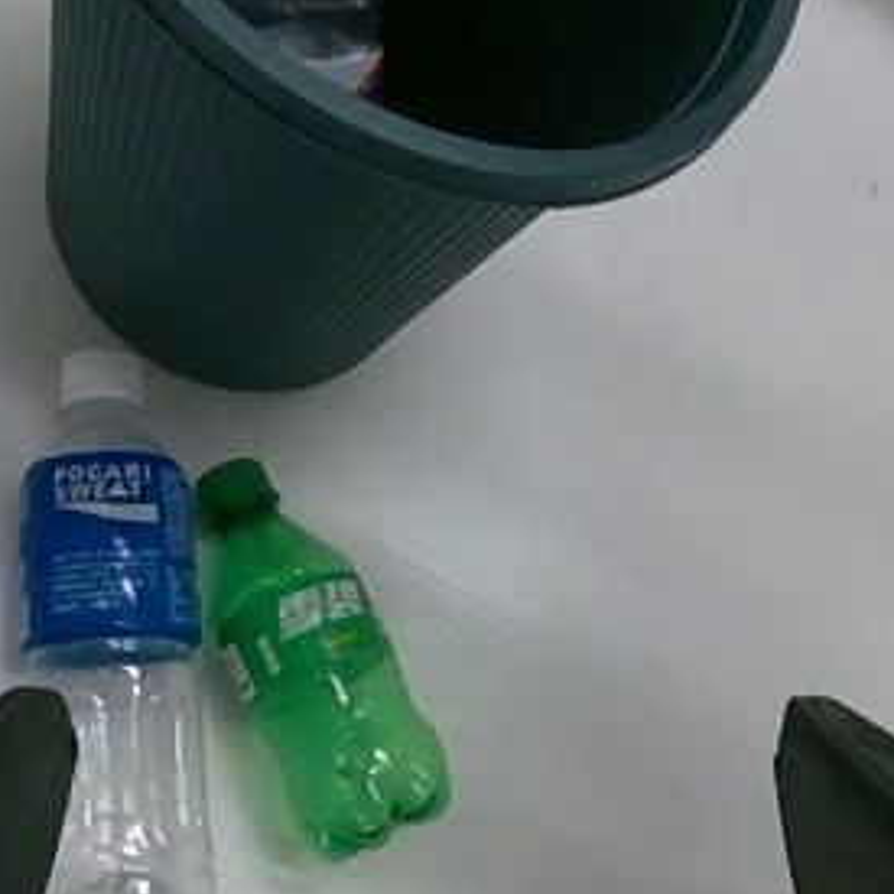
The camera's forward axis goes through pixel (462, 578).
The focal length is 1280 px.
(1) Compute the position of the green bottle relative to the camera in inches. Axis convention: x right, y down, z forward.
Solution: [-2.4, 0.7, 18.7]
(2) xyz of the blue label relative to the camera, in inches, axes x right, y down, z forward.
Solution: [-4.9, -0.3, 17.7]
